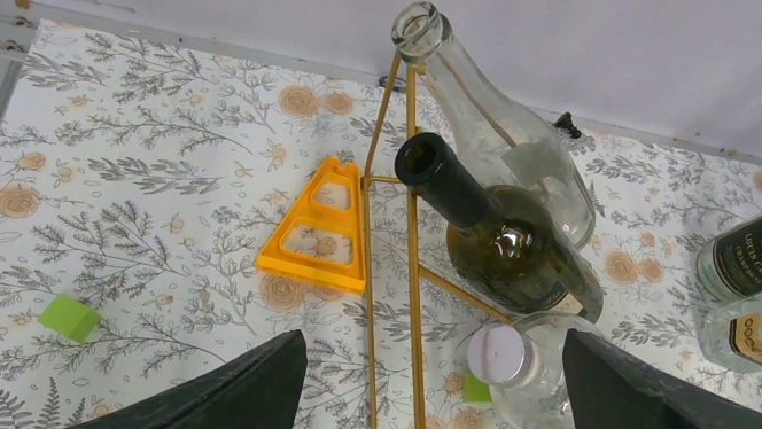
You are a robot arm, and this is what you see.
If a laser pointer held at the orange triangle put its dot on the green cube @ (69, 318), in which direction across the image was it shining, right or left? left
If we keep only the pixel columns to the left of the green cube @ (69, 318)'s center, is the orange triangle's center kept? no
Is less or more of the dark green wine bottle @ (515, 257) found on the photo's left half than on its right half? less
